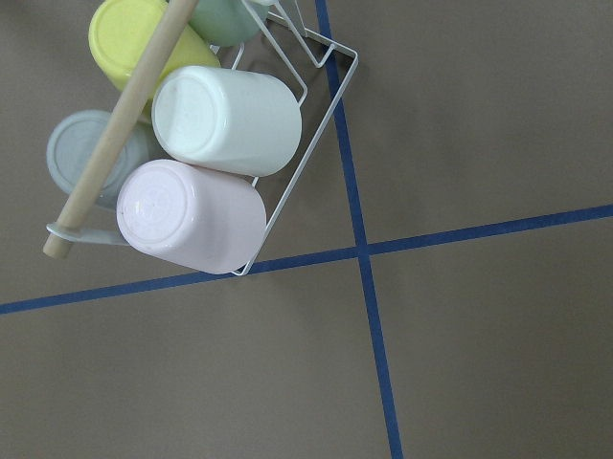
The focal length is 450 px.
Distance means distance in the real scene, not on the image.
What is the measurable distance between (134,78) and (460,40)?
284mm

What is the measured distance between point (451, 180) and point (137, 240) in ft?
0.867

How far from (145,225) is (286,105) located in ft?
0.410

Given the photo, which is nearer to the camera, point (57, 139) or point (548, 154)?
point (57, 139)

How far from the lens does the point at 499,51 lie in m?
0.387

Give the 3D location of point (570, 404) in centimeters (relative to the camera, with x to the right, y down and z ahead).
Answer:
(21.7, 14.3, 36.5)

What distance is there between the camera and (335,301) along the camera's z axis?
1.316 ft

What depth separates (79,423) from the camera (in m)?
0.438

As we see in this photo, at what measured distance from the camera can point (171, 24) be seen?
0.254m

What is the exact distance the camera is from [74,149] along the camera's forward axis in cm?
27.5

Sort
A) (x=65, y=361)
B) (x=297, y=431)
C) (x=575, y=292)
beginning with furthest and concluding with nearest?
(x=65, y=361) → (x=297, y=431) → (x=575, y=292)

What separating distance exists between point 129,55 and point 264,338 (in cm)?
25.8

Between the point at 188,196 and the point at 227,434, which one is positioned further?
the point at 227,434

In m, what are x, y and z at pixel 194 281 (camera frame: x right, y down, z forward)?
(-0.107, 0.047, 0.424)

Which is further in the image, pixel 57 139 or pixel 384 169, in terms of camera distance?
pixel 384 169

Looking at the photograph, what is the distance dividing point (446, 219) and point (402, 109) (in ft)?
0.347

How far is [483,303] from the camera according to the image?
38.0 cm

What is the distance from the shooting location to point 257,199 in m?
0.321

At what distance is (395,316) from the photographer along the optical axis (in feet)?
1.286

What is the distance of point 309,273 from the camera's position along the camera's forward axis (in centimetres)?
40.6

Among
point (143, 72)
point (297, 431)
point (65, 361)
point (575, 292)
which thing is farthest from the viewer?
point (65, 361)

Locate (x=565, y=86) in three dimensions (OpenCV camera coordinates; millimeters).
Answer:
(219, -124, 377)

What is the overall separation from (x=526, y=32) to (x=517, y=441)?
1.144ft
